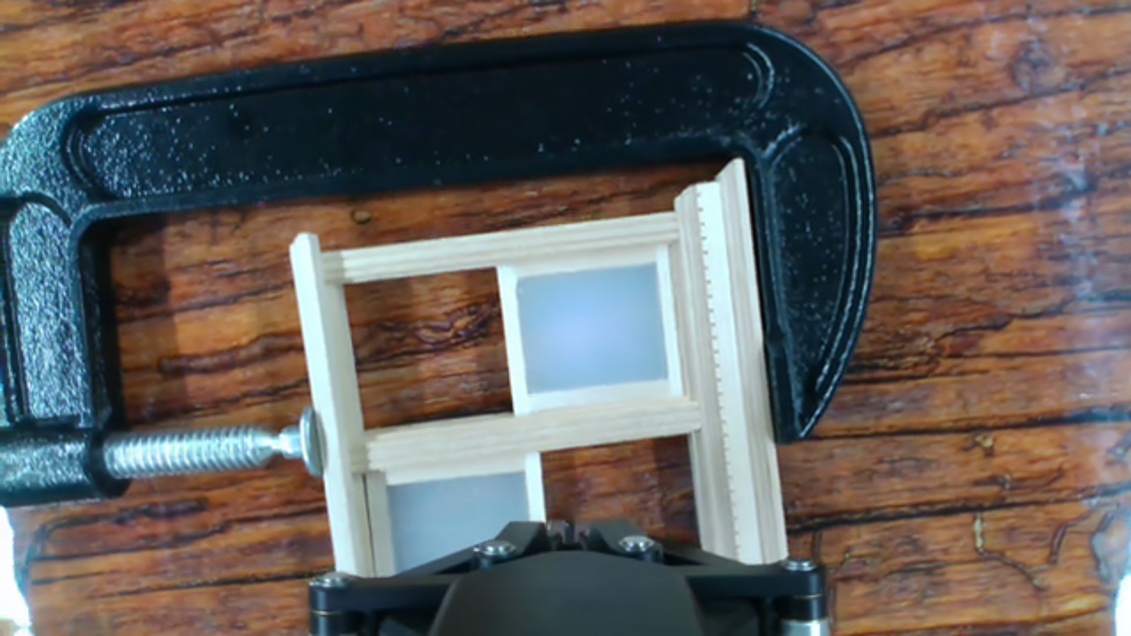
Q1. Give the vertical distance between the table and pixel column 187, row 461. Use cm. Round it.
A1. 2

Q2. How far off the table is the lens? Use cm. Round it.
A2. 28

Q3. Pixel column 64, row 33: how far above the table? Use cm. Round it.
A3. 0

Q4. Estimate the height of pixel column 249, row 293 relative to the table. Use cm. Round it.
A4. 0

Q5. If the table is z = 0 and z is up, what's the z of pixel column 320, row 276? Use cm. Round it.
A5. 2

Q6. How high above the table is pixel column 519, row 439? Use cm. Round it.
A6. 2

